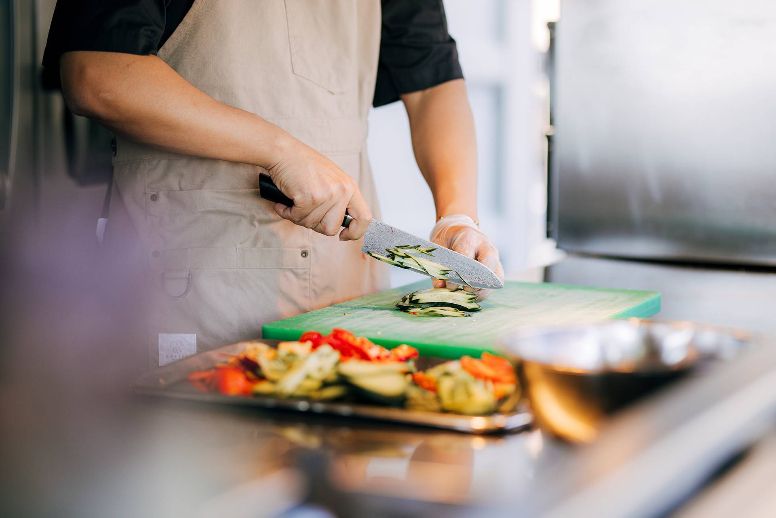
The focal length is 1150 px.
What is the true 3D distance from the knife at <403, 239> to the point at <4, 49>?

0.68 meters

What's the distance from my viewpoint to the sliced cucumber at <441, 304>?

1.55 meters

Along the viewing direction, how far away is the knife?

1.60 meters

